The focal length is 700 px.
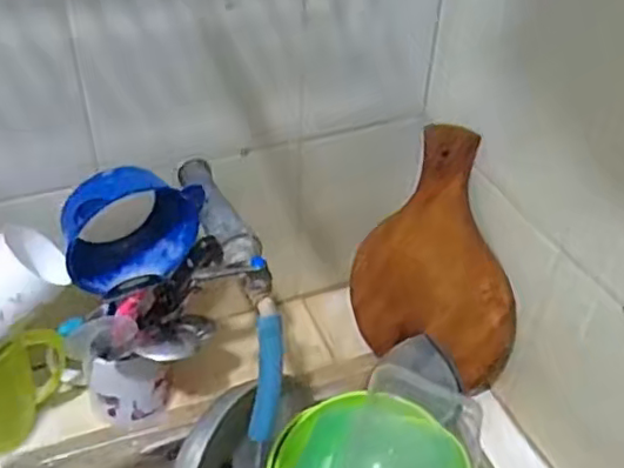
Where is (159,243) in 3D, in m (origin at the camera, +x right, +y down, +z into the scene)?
(-0.142, 0.009, 0.650)

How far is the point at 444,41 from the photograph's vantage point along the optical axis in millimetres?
688

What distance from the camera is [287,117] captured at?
2.232 ft

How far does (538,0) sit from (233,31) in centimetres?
25.2

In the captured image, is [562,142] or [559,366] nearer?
[562,142]

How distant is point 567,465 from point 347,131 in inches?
15.32

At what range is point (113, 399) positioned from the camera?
0.666 meters

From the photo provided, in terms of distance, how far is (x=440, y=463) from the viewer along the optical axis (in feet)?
1.971

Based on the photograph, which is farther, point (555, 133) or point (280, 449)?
point (280, 449)

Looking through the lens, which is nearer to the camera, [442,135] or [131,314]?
[131,314]

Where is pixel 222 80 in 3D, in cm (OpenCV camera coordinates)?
(-8.0, -13.7, 62.4)

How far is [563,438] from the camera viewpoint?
64.9 cm

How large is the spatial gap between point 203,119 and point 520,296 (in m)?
0.338

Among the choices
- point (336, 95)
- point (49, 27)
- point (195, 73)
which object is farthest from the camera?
point (336, 95)

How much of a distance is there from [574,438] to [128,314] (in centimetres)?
41.3

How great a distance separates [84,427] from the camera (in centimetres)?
69.9

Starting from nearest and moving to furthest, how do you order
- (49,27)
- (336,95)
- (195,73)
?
(49,27) < (195,73) < (336,95)

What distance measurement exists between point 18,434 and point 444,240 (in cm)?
45.7

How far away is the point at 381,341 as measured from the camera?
0.762m

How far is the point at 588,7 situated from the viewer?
49.7 centimetres

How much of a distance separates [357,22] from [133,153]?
23.8 cm

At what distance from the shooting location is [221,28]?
1.957 ft

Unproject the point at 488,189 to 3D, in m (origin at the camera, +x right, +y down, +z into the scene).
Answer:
(0.165, -0.041, 0.652)
